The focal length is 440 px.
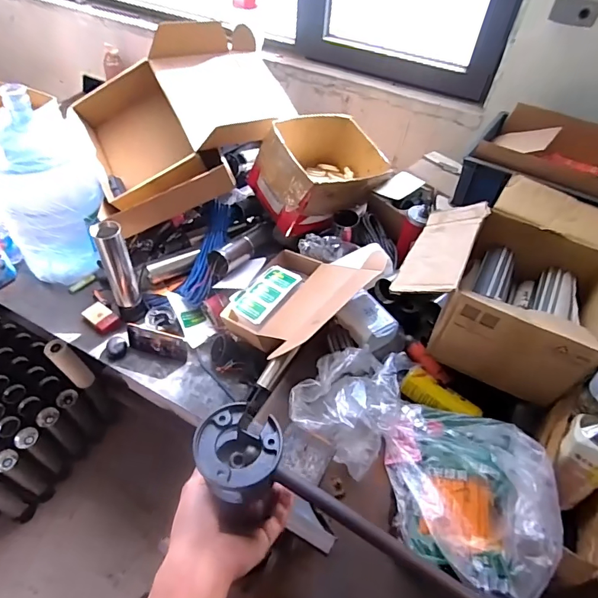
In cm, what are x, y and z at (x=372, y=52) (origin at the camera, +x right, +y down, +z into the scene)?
(25.2, -84.4, 150.4)

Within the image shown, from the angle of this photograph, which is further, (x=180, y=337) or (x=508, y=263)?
(x=180, y=337)

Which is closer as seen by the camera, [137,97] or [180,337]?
[180,337]

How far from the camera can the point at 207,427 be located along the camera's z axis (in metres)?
0.379

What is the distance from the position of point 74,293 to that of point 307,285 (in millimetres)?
712

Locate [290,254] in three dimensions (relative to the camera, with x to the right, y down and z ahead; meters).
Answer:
(-0.023, -0.116, 1.158)

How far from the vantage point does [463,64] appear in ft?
4.442

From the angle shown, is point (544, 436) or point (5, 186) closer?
point (544, 436)

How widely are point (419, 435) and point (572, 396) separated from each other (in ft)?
0.931

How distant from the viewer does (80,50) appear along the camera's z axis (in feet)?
6.489

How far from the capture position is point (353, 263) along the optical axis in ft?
3.464

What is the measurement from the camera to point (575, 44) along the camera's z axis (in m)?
1.149

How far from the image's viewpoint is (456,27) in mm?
1335

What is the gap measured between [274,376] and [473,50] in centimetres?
113.3

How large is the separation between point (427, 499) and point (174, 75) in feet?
4.240

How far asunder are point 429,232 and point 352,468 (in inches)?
20.85

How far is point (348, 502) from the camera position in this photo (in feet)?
2.596

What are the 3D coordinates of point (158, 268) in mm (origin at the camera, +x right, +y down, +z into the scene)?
(-395, -85, 1220)

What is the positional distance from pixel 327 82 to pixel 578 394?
4.303 feet

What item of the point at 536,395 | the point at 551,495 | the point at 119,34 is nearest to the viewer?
the point at 551,495

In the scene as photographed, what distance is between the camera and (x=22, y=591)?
4.221 feet

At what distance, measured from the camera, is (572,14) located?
3.325 feet

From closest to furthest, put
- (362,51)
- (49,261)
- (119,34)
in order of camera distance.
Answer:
(49,261) → (362,51) → (119,34)
